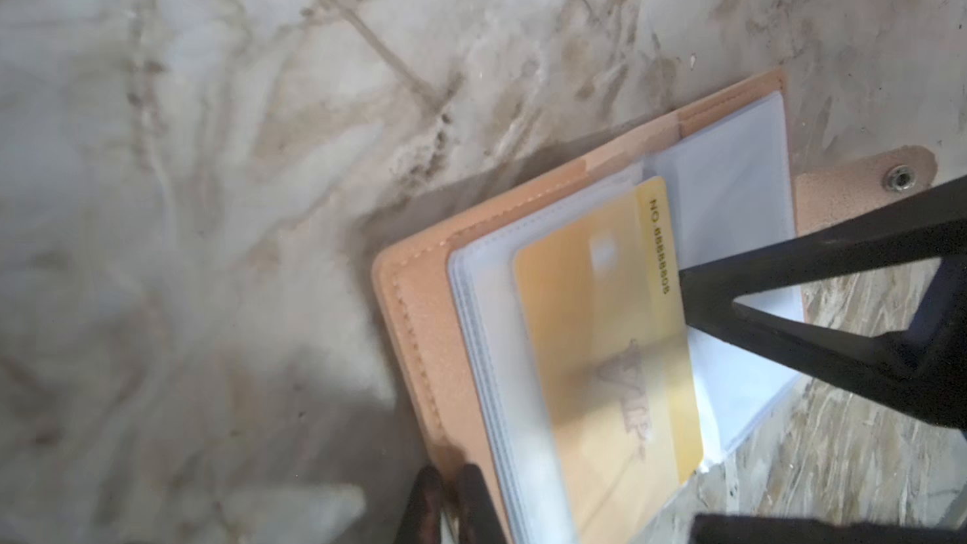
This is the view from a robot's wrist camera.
<question>Am I supposed to move up or down in my camera frame to point at the gold card at x=597, y=276?
A. up B. down</question>
<answer>A</answer>
<question>What is the projected distance from the fingertips to the gold card at x=597, y=276 along the approach direction?
A. 2 centimeters B. 1 centimeter C. 3 centimeters</question>
<answer>C</answer>
<question>Would you say the gold card at x=597, y=276 is left or right of the gripper?
A. right B. left</question>
<answer>A</answer>
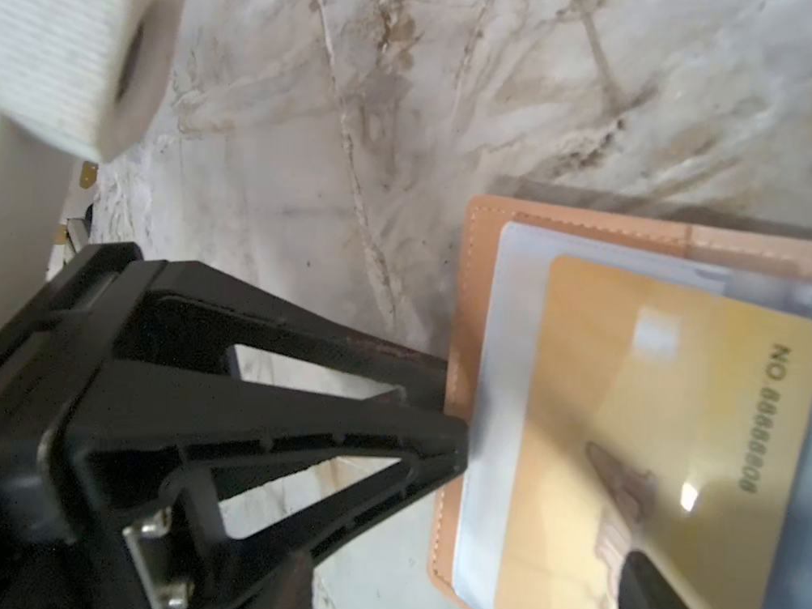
<question>Am I supposed to move up or down in my camera frame to point at the gold credit card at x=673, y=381?
A. up B. down</question>
<answer>A</answer>
<question>Would you say the gold credit card is left or right of the gripper?
A. left B. right</question>
<answer>B</answer>
